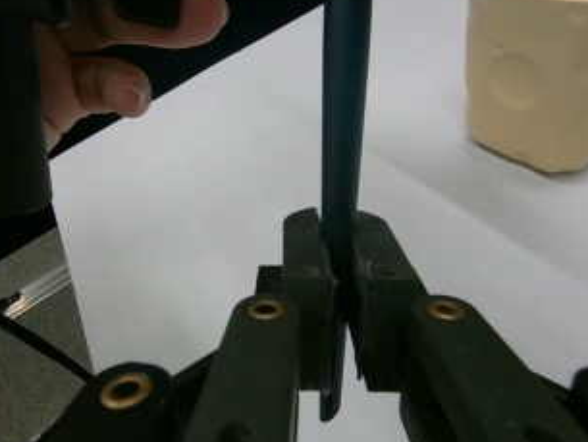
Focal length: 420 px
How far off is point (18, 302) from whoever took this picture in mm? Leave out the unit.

1341

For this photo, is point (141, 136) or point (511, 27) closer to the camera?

point (511, 27)

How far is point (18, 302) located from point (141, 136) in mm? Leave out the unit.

1225

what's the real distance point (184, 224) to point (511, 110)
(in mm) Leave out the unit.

234

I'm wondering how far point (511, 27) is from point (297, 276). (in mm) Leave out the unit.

200

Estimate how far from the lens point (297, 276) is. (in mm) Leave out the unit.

78

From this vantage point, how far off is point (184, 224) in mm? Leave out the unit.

320

